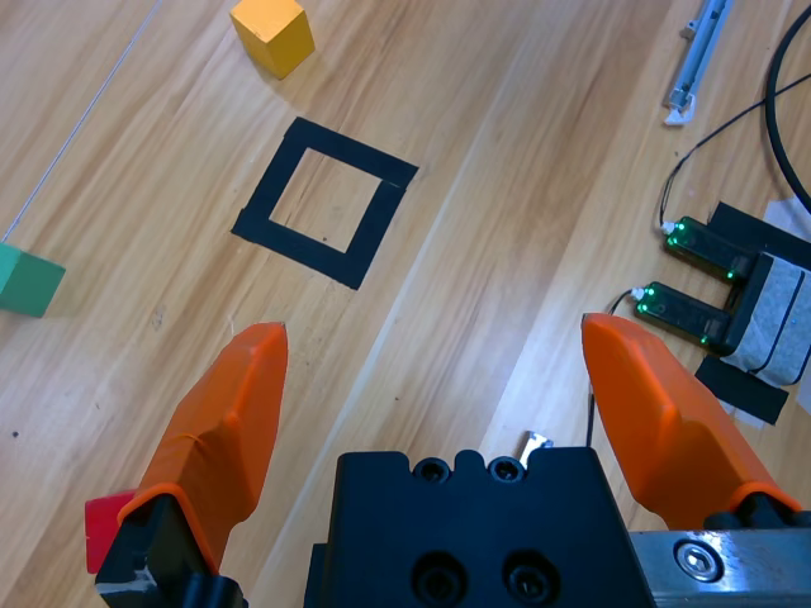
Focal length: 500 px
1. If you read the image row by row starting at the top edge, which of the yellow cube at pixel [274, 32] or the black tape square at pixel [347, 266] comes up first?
The yellow cube
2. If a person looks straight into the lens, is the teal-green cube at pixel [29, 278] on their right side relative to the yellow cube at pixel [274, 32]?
Yes
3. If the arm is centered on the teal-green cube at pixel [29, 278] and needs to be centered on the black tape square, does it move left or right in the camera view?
Right
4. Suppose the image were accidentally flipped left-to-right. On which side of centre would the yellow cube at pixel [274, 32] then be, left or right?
Right
